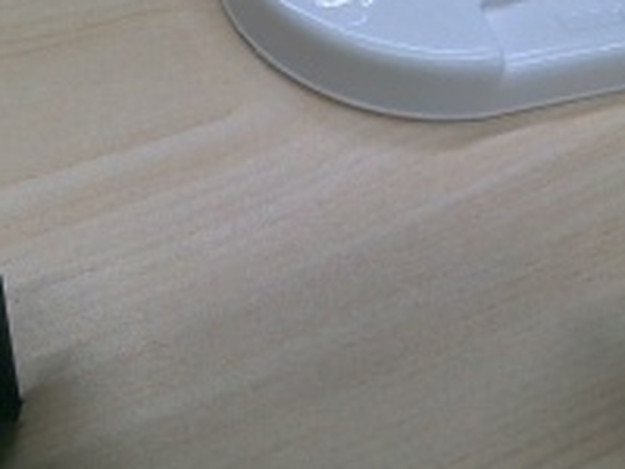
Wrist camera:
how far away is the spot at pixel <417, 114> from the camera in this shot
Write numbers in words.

One hundred twenty millimetres.

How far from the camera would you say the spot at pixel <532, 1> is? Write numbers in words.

One hundred twenty-one millimetres.

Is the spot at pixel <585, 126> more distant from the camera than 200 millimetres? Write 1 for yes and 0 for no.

0

